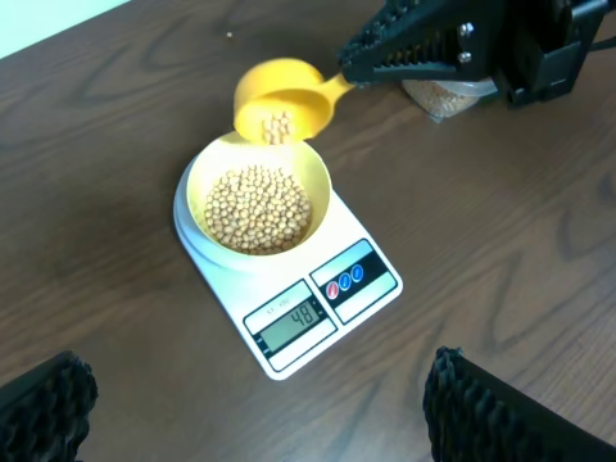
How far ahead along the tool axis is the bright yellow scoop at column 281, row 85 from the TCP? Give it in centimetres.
About 18.4 cm.
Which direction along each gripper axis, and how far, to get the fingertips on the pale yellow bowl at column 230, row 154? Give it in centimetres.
3.1 cm to the left; 3.2 cm down; 30.0 cm forward.
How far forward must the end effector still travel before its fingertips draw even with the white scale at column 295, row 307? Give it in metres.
About 0.235 m.
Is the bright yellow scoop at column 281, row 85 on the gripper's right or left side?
Right.
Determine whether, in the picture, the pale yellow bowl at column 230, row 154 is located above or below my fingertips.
Above.
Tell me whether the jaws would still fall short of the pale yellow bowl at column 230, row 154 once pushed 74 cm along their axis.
No.
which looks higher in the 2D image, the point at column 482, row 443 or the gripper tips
The gripper tips.
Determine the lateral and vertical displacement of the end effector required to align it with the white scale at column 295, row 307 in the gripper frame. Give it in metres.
0.028 m to the right; 0.153 m down.
